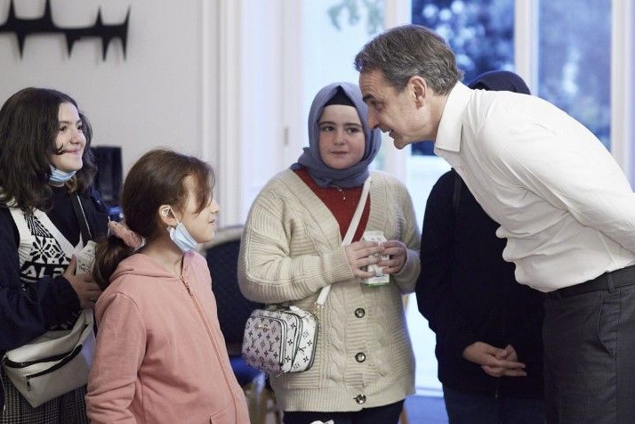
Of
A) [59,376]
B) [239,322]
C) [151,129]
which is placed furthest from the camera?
[151,129]

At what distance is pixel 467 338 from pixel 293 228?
1.86ft

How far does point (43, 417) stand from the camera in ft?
8.45

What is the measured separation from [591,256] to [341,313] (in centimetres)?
79

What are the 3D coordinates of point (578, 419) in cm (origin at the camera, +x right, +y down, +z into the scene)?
(58, 46, 217)

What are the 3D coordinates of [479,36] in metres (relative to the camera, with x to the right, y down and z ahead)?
(0.84, -0.91, 5.17)

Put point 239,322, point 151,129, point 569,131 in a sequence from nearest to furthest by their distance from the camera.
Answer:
point 569,131, point 239,322, point 151,129

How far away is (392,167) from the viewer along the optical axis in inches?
211

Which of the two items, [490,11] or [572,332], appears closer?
[572,332]

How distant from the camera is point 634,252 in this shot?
7.04 feet

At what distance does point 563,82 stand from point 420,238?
7.50 feet

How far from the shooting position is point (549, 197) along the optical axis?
2.08m

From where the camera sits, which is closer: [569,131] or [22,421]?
[569,131]

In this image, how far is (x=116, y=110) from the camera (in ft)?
18.3

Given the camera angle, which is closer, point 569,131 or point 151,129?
point 569,131

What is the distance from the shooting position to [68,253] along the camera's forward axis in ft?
8.59

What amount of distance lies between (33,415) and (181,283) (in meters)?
0.56

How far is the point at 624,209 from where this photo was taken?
2041 millimetres

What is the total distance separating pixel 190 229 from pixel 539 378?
0.98m

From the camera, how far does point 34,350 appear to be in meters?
2.53

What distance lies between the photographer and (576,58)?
488 centimetres

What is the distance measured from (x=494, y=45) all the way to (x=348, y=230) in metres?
2.67

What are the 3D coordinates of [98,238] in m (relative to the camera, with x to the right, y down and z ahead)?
(-0.58, 0.07, 2.65)
